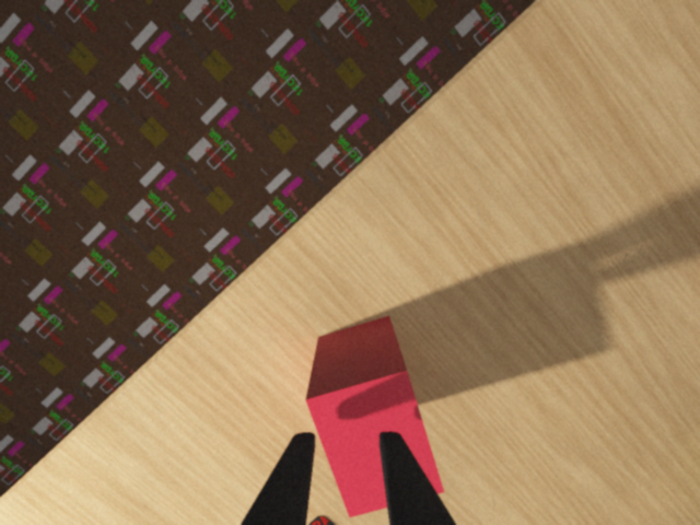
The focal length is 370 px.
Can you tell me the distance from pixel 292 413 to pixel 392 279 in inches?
2.92

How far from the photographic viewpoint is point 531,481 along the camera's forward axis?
0.558 ft

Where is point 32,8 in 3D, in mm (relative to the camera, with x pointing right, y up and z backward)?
(-814, 652, -950)

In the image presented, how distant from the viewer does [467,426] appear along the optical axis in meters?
0.164

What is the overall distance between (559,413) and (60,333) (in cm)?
137.4

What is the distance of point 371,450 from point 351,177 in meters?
0.095

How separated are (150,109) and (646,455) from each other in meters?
1.181

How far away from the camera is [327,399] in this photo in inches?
4.30

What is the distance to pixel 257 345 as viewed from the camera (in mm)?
156

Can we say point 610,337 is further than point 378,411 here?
Yes

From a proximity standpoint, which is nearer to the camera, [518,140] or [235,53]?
[518,140]

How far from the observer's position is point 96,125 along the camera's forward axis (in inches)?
39.64

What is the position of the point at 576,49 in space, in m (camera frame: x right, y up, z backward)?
(0.082, 0.077, -0.134)

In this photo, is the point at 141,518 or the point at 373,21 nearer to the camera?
the point at 141,518

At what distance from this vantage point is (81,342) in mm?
1132

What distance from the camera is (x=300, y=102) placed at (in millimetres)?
998

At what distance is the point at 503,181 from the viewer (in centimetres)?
14.3
